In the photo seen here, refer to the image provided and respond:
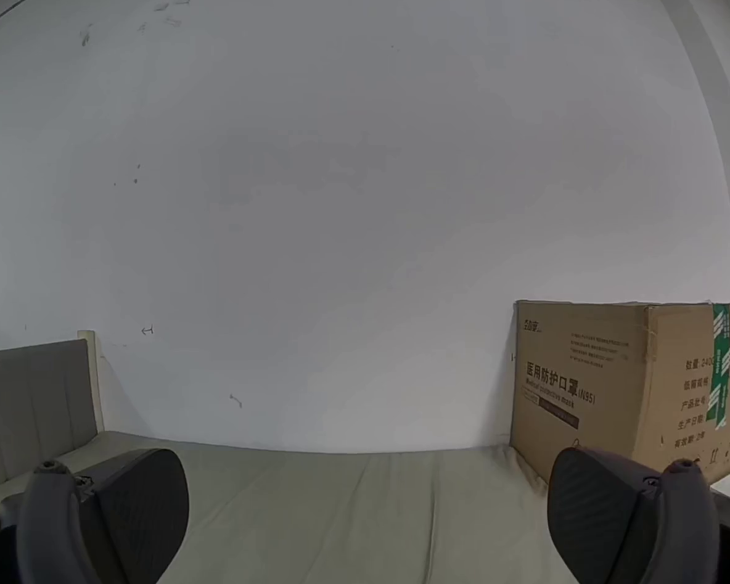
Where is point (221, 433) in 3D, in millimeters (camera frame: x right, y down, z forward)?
(-488, 478, 1061)

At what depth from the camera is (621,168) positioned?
3.606 feet

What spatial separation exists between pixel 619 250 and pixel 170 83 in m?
1.85

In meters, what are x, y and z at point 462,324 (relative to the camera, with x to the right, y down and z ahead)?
(0.312, 0.105, 1.095)

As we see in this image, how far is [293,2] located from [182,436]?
1729mm

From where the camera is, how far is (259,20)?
109.4 centimetres

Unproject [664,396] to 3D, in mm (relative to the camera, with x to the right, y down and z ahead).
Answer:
(566, 197, 483)

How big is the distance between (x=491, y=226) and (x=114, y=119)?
59.42 inches

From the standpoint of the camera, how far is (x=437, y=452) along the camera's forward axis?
40.91 inches

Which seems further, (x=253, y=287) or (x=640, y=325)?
(x=253, y=287)

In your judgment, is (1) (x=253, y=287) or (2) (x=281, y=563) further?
(1) (x=253, y=287)

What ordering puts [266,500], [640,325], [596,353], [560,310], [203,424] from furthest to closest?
[203,424] → [560,310] → [266,500] → [596,353] → [640,325]

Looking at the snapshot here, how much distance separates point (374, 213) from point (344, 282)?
241 millimetres

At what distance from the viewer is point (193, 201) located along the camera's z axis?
1077 millimetres

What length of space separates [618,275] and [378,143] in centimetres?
101.1

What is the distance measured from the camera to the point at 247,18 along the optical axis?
3.586 feet

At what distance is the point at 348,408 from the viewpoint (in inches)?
42.42

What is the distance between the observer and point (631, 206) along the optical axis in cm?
110.0

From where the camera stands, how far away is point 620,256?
3.613 feet

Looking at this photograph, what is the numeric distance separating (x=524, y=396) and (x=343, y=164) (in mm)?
946

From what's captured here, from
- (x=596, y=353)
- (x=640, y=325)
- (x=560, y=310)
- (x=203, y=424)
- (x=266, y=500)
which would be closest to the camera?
(x=640, y=325)

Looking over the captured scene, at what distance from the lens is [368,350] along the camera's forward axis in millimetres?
1086

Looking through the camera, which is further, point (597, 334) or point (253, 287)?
point (253, 287)
